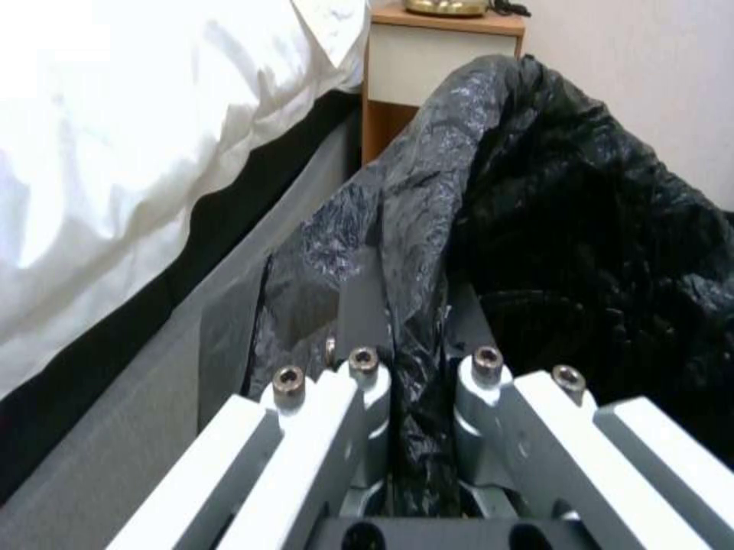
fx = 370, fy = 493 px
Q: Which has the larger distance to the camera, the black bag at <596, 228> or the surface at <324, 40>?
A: the surface at <324, 40>
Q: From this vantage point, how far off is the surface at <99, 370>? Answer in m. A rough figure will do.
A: 0.44 metres
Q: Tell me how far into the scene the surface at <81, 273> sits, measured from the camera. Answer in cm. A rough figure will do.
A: 32 centimetres
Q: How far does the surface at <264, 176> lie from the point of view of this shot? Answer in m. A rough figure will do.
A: 0.73 metres
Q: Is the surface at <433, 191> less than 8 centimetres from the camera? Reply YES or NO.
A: NO
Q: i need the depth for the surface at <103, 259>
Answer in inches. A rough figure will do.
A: 13 inches
